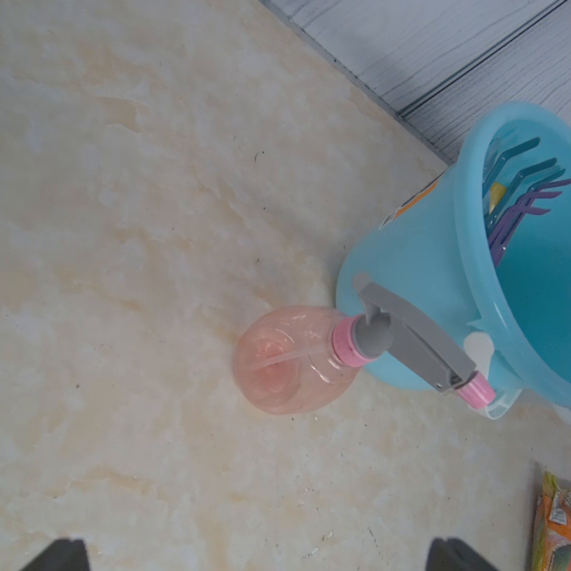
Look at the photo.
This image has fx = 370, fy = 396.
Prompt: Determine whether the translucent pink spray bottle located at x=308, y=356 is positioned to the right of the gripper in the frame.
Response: yes

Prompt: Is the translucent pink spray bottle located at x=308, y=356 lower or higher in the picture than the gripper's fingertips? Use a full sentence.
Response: The translucent pink spray bottle located at x=308, y=356 is higher in the picture.

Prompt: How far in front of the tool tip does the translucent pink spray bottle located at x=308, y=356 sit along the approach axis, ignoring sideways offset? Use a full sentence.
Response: Along the tool axis, the translucent pink spray bottle located at x=308, y=356 sits beyond the tool tip by 16.3 cm.

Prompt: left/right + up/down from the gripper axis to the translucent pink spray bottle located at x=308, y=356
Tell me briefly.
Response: Shift 4.5 cm to the right and 4.0 cm down.

